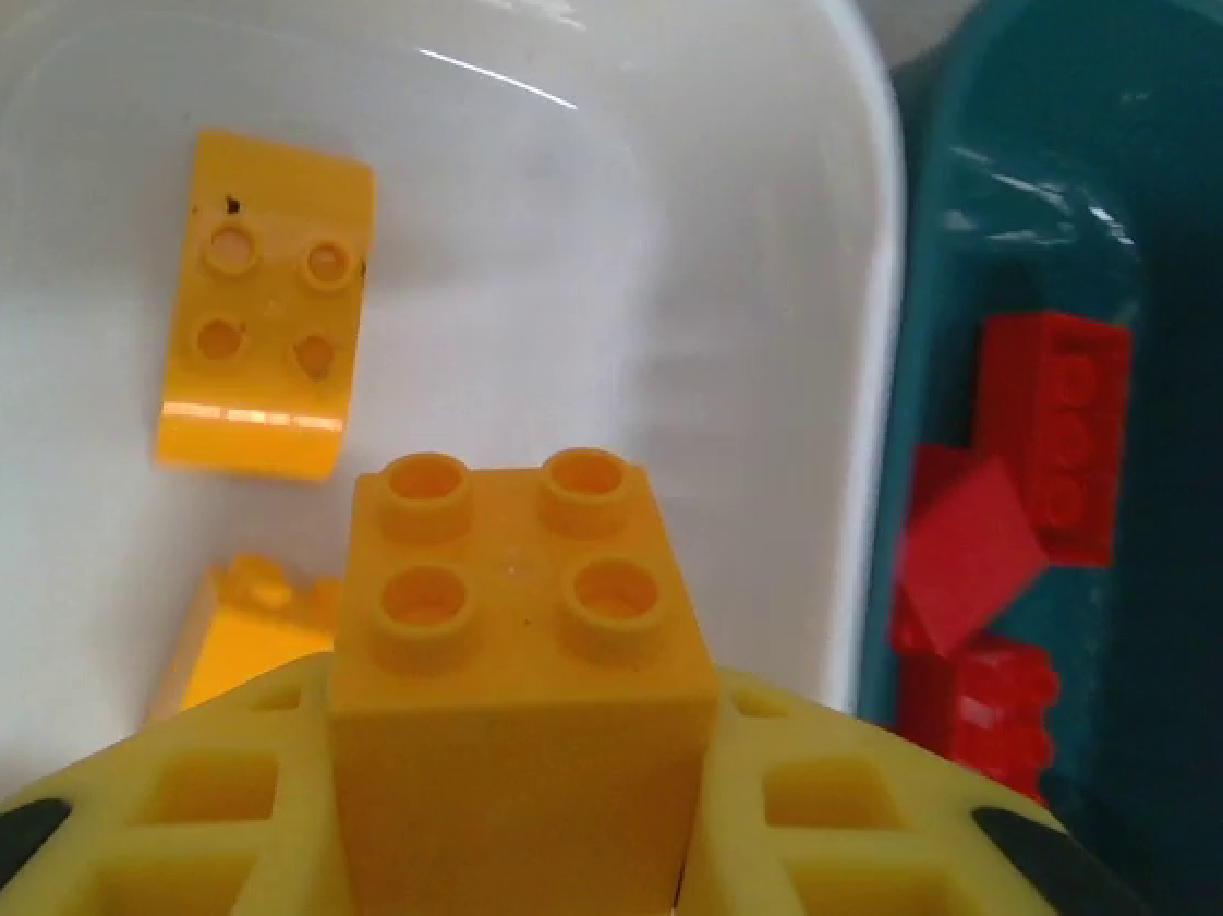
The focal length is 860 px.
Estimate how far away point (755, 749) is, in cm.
7.1
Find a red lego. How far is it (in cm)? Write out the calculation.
Location: (1056, 371)
Opposite edges: (975, 431), (1121, 443)
Size in the image = sqrt((1121 - 975)^2 + (443 - 431)^2) = 146 px
True size: about 3.7 cm
Distance from the camera = focal length * true size / size in the image = 860 * 3.7 / 146 = 21.8 cm
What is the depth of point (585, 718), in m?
0.064
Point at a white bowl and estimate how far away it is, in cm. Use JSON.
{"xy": [604, 81], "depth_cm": 17.0}
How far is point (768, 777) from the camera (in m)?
0.069
